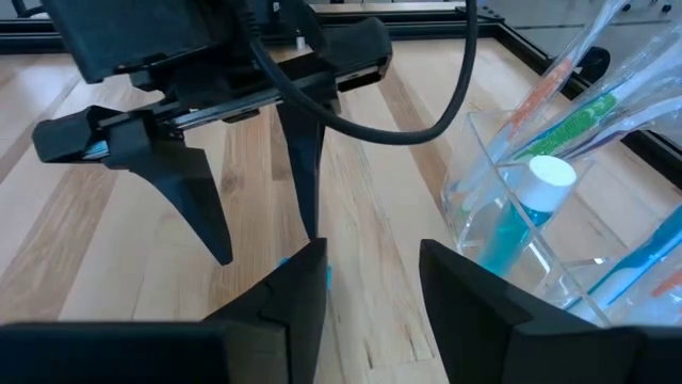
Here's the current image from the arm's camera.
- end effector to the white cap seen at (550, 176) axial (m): 0.066
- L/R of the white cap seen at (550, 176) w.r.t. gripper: right
